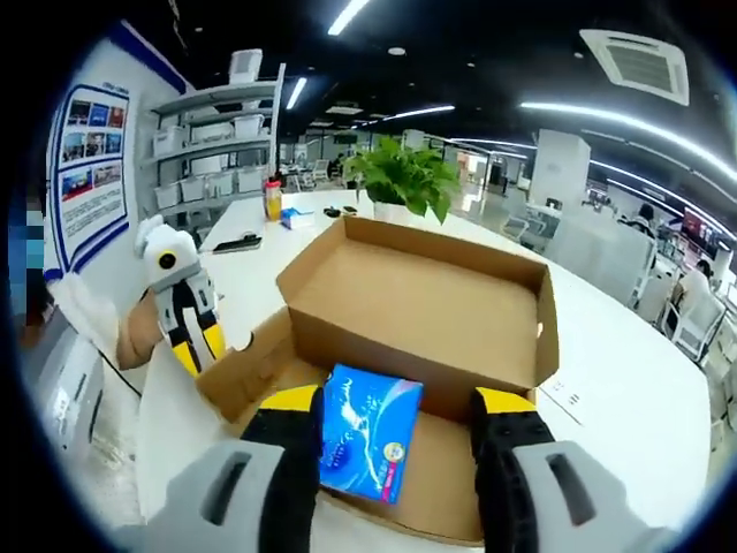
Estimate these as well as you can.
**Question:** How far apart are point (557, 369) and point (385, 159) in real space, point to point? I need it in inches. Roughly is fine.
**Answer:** around 25 in

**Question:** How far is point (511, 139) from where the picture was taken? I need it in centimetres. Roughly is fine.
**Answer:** around 418 cm

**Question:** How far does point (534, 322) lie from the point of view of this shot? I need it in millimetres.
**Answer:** around 248 mm

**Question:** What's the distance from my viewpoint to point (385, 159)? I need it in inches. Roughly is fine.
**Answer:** around 25 in

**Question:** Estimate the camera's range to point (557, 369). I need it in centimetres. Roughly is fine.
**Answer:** around 16 cm

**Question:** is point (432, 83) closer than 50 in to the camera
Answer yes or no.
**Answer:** no

